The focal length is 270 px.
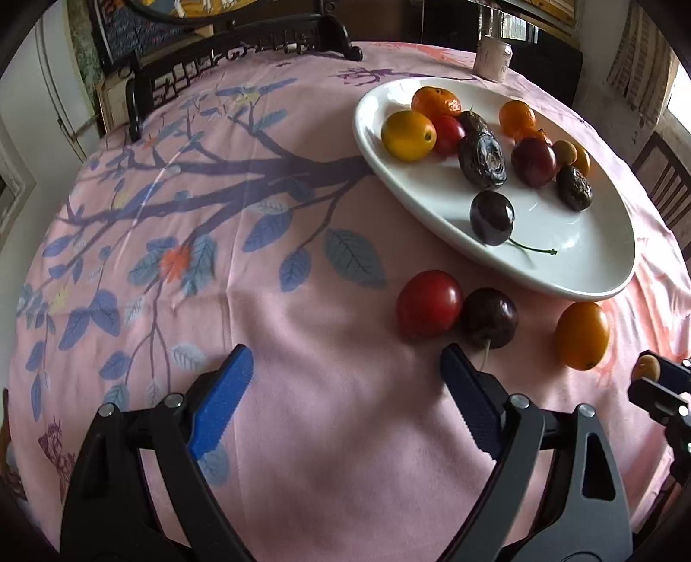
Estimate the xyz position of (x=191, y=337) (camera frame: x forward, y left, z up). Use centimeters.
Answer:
(11.7, 7.9, -3.2)

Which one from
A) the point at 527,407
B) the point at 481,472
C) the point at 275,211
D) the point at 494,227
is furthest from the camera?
the point at 275,211

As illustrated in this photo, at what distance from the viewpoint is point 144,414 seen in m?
0.061

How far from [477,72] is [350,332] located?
0.512 m

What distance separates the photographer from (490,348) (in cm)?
10.8

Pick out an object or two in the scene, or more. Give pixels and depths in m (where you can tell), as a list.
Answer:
- chair (665,182)
- white plate (562,242): 0.141 m
- loose orange (582,335)
- red plum (429,303): 0.105 m
- dark cherry (490,318): 0.100 m

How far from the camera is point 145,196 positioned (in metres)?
0.178

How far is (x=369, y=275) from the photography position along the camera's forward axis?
0.135m

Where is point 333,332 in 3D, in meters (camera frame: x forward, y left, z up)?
(0.120, 0.006, -0.026)

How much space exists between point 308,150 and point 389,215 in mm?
88

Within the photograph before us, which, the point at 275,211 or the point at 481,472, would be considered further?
the point at 275,211

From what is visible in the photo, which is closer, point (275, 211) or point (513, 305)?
point (513, 305)

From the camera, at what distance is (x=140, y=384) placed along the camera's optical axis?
0.102 metres

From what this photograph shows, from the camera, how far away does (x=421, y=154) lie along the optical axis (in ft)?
0.517

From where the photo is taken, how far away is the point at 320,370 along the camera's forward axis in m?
0.111

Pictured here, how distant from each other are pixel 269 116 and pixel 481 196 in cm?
21.0

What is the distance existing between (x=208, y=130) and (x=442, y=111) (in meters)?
0.228

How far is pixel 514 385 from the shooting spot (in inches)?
4.09
